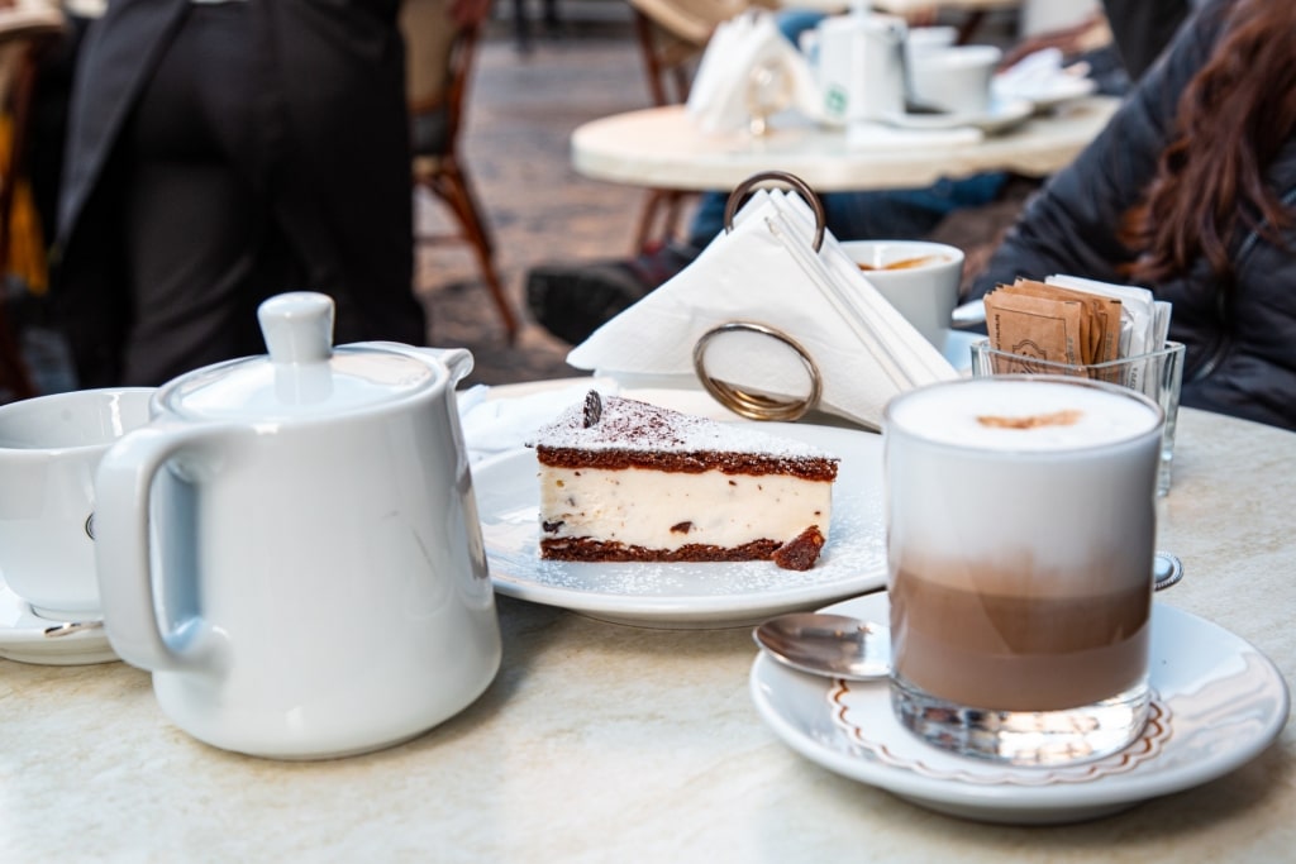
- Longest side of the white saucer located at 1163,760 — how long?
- 14.0 cm
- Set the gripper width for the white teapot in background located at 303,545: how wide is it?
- 11.1 cm
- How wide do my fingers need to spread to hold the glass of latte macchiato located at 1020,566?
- 7.1 cm
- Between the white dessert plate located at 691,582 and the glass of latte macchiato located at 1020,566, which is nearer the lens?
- the glass of latte macchiato
